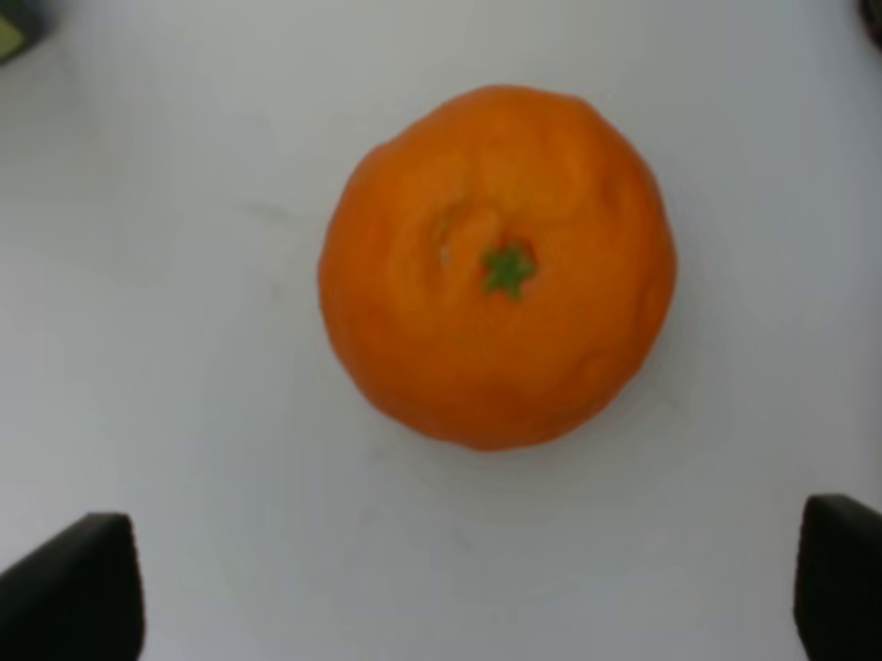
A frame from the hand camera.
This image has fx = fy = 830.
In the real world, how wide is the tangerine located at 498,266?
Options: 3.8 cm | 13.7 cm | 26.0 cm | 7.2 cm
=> 7.2 cm
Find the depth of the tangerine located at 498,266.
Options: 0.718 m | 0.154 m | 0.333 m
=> 0.154 m
